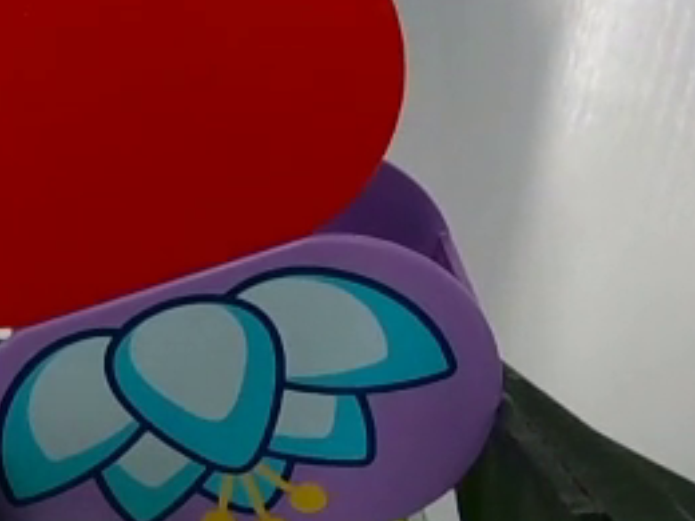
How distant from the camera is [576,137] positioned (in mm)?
292

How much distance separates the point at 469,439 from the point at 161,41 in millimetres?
57

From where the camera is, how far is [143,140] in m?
0.101

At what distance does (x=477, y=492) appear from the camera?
0.129 meters

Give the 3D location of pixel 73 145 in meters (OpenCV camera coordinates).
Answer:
(-0.027, -0.011, 0.101)

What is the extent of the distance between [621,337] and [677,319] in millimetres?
16

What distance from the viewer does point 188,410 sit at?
11.6 cm

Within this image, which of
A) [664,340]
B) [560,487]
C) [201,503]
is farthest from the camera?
[664,340]

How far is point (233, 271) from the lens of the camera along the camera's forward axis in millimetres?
110

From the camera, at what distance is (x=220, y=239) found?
0.108m

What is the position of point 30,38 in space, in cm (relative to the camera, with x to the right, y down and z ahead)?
(-2.9, -2.1, 9.5)

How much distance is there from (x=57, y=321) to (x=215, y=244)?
0.064 ft

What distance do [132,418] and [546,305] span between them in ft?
0.648

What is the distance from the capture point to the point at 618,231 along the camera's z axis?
0.957 ft

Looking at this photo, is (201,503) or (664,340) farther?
(664,340)

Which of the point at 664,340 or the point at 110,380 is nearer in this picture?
the point at 110,380

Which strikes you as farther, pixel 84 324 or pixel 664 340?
pixel 664 340

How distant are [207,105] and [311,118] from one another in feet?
0.033

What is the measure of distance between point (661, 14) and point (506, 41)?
4.1 centimetres

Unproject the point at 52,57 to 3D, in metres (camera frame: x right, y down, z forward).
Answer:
(-0.028, -0.019, 0.096)

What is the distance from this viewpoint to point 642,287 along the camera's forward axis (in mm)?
291

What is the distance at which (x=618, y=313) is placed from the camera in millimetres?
293

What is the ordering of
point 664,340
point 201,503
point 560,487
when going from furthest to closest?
point 664,340, point 201,503, point 560,487
